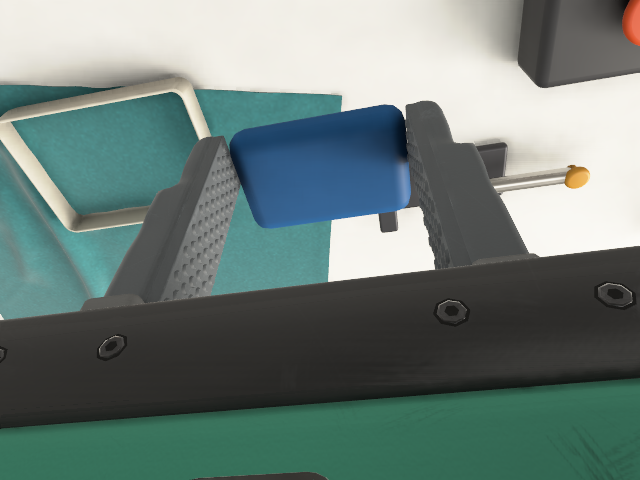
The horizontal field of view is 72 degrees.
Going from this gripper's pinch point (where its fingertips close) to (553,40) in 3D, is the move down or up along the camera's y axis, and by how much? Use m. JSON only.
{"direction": "up", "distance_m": 0.108}

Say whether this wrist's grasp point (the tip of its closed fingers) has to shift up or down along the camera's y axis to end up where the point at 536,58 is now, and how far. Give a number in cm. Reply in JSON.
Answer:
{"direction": "up", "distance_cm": 10.2}

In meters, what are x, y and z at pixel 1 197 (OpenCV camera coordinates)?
(-0.339, -0.045, 0.468)

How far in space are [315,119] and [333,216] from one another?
0.036 metres

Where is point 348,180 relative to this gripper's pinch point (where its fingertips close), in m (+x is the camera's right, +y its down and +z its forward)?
(0.011, 0.012, 0.001)

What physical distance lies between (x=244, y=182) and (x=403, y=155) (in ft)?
0.181

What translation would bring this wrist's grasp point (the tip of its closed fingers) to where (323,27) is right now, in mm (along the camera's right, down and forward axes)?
(4, -140, 206)

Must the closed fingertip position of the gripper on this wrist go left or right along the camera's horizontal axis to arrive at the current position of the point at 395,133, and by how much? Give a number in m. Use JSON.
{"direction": "right", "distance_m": 0.025}

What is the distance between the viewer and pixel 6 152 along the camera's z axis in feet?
1.387

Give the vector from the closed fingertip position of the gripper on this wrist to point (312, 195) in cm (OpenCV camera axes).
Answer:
(-0.2, 1.6, 0.6)

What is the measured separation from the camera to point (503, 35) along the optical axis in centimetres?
35.7

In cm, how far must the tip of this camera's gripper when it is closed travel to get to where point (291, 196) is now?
2.0

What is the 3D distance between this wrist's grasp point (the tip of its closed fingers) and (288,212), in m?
0.027

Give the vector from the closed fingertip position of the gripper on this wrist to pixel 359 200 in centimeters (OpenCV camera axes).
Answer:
(1.5, 1.8, 0.7)

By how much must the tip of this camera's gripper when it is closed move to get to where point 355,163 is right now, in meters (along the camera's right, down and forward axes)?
(0.013, 0.006, -0.003)

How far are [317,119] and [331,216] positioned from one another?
36 mm

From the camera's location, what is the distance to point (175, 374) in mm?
61

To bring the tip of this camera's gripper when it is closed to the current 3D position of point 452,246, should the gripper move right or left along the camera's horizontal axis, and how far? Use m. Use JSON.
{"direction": "right", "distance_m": 0.027}

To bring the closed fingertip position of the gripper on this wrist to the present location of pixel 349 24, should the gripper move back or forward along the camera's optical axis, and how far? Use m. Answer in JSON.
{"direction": "forward", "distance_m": 0.204}

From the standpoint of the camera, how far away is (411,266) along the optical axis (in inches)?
20.99
